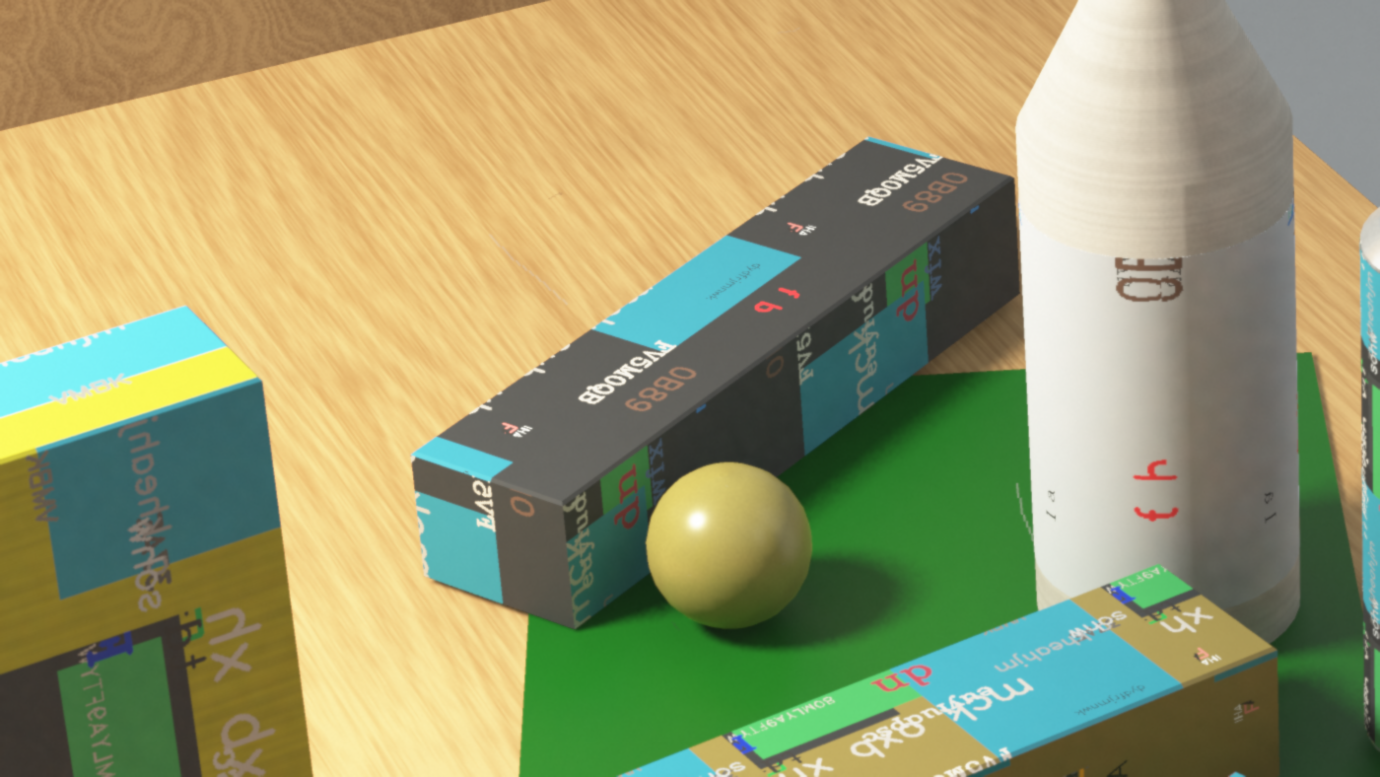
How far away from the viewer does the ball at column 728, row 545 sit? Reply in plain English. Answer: The depth is 4.1 feet.
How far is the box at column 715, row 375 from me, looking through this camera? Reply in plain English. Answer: Close to 4.3 feet.
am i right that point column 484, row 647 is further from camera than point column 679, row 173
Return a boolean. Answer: false
